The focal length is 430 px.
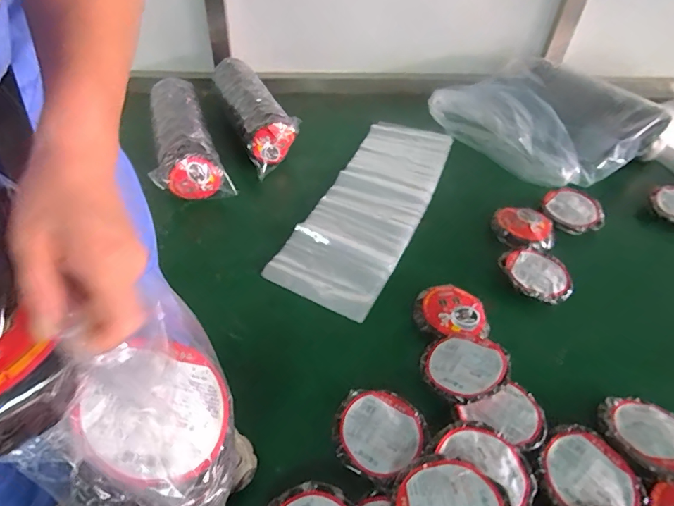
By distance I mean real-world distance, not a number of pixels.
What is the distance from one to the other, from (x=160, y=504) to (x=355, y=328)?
0.708m

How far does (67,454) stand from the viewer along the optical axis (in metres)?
0.349

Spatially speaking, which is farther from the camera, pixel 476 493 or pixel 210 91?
pixel 210 91

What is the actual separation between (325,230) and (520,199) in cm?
68.0

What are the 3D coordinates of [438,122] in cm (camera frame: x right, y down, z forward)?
(37.9, -49.4, 166.8)

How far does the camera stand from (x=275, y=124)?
137.5 cm

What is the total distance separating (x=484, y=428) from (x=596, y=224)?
80.0 centimetres

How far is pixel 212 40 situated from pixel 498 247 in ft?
4.642

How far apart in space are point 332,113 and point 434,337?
1146mm

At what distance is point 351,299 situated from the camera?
1.104 meters

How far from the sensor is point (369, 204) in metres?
1.364

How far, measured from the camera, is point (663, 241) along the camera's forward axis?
1.400m

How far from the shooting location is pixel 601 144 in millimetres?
1598

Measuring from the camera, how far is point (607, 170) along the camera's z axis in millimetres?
1463

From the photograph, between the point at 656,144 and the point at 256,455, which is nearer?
the point at 256,455

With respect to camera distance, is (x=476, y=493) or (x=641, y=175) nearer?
(x=476, y=493)

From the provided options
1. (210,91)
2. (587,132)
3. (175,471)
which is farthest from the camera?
(210,91)

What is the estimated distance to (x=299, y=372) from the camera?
37.53 inches

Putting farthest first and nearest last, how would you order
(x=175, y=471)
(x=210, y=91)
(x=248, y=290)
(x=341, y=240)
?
(x=210, y=91), (x=341, y=240), (x=248, y=290), (x=175, y=471)

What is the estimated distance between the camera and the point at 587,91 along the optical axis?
5.203 ft

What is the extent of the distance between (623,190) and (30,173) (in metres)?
1.644

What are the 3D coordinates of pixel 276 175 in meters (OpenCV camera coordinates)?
(-0.221, -0.278, 1.551)

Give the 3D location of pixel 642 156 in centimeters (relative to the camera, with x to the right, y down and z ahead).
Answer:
(100.5, -32.0, 150.3)
